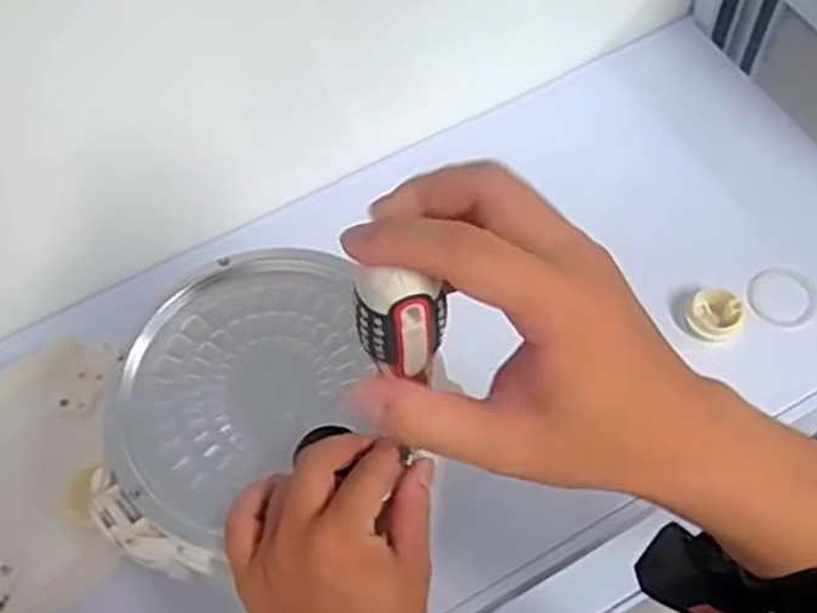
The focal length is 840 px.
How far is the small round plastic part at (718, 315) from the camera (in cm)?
70.6
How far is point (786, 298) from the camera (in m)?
0.724
